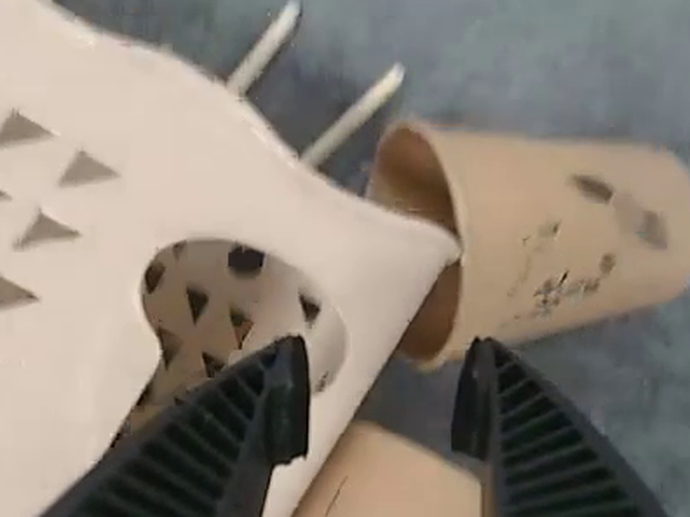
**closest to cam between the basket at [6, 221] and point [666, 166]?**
The basket at [6, 221].

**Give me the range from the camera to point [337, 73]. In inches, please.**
10.7 in.

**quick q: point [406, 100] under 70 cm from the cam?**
Yes.

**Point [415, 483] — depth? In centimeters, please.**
21.9 cm.

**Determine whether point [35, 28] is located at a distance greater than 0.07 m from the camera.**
Yes.

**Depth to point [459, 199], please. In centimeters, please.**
20.3 cm.

